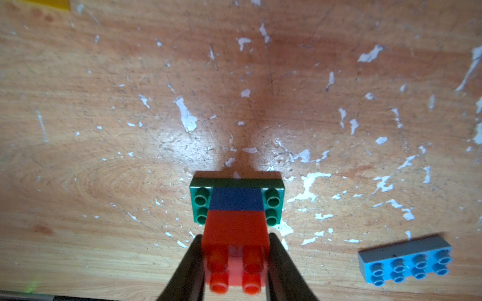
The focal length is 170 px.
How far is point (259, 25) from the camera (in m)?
0.08
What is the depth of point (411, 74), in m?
0.09
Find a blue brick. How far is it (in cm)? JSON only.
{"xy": [236, 199], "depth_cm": 10.2}
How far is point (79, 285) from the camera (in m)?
0.19
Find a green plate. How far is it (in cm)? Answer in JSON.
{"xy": [200, 201], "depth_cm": 11.4}
